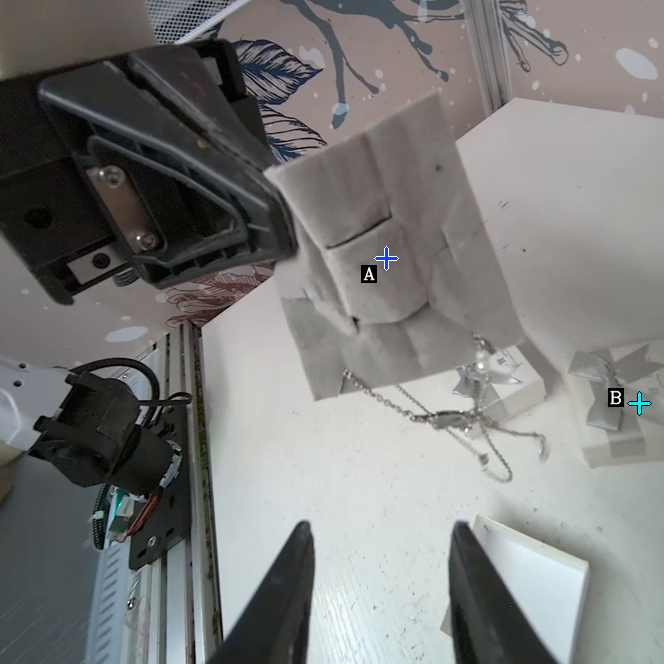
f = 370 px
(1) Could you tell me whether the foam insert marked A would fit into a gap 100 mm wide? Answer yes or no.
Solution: Yes.
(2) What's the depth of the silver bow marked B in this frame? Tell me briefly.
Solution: Close to 254 mm.
